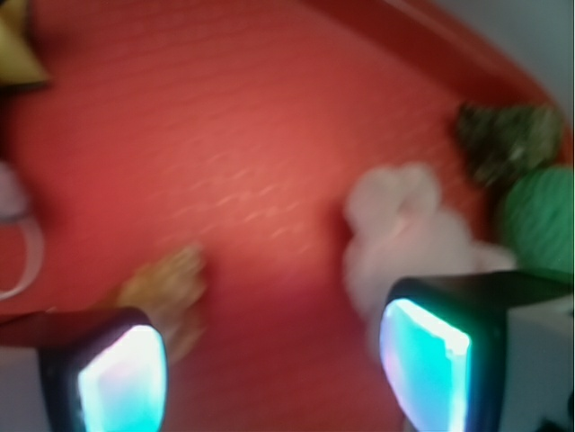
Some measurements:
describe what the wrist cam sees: A blurry view down onto a red textured surface with a raised edge at the upper right. A pale pink plush-looking item sits on the right near a dark greenish lump and a green rounded object, with a tan-orange piece at lower left and more items cut off at the left edge. Two gripper fingers with glowing cyan-white pads come in from the bottom.
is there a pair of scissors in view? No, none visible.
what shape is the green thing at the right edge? Rounded, like a ball.
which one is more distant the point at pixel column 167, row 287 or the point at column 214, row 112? point at column 214, row 112
